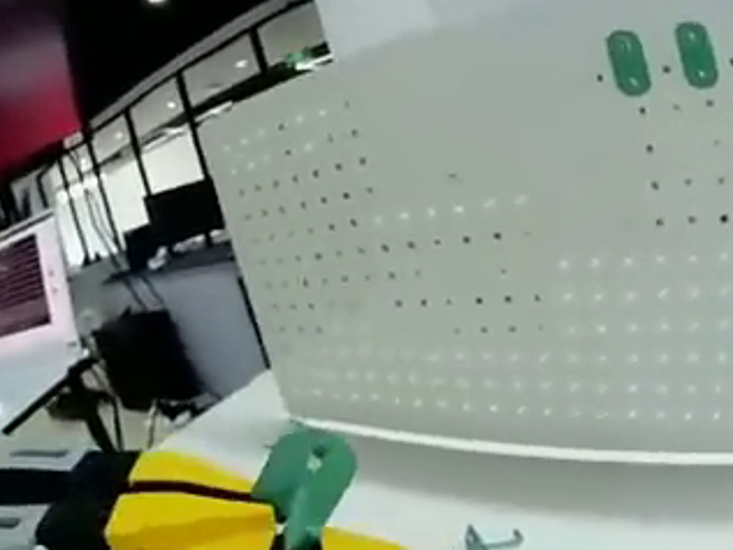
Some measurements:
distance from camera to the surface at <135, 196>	515.2 centimetres
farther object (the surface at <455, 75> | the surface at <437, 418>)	the surface at <437, 418>
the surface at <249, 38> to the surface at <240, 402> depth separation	312.6 centimetres
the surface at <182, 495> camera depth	12.2 centimetres
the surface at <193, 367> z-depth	254.1 centimetres
